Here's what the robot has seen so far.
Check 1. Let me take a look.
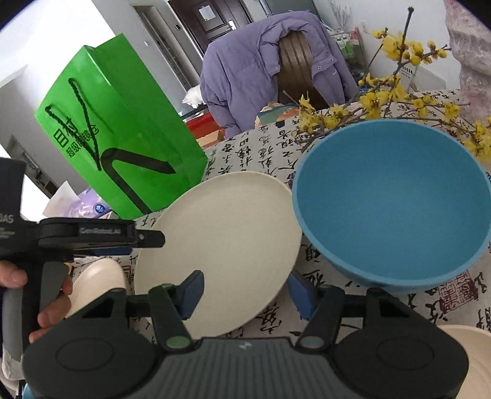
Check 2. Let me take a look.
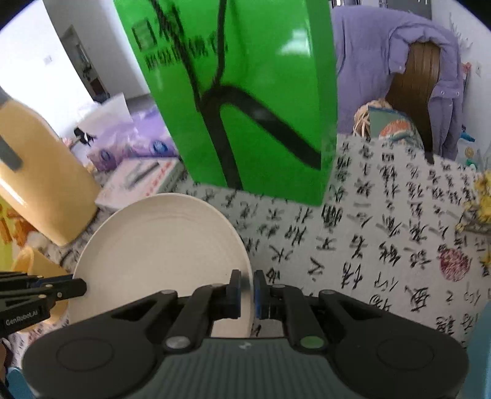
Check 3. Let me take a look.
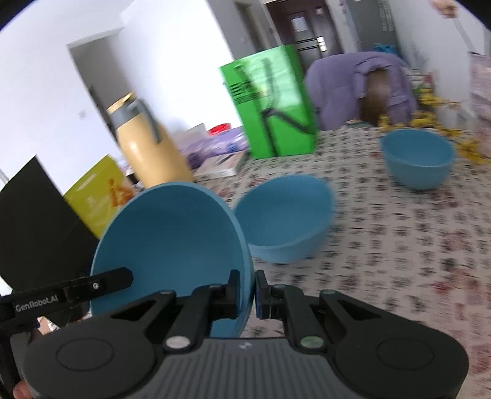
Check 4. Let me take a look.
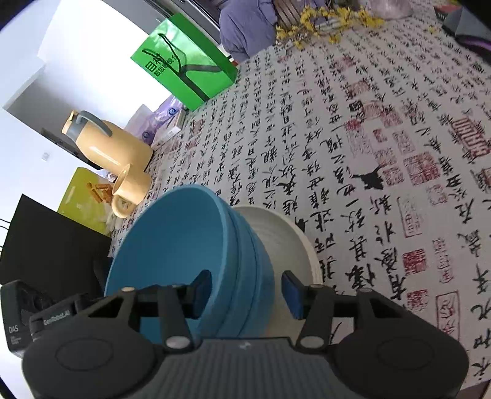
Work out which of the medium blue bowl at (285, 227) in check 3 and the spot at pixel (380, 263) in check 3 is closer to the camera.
the spot at pixel (380, 263) in check 3
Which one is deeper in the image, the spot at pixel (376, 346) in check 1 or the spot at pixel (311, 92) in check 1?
the spot at pixel (311, 92) in check 1
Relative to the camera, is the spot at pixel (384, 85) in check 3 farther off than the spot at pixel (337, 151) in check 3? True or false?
true
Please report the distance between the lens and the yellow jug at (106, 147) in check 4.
22.1in
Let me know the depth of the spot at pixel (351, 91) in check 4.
10.9in
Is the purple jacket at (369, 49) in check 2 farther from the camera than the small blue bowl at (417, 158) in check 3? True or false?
true
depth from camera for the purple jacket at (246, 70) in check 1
28.3in
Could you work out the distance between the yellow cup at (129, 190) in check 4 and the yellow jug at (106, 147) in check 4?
7.1in
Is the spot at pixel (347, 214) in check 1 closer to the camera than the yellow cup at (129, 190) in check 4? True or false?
true
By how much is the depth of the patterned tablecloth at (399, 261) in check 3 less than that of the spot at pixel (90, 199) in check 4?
14.6in
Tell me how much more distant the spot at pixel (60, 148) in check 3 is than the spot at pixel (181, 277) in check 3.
64.1in
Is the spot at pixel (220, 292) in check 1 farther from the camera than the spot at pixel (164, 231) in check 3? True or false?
true
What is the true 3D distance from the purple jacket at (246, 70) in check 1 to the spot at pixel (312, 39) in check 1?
10.9in
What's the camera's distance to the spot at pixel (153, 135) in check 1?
10.3in
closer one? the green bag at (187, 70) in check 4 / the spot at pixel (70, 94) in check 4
the green bag at (187, 70) in check 4
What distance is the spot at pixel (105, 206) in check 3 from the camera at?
21.6in
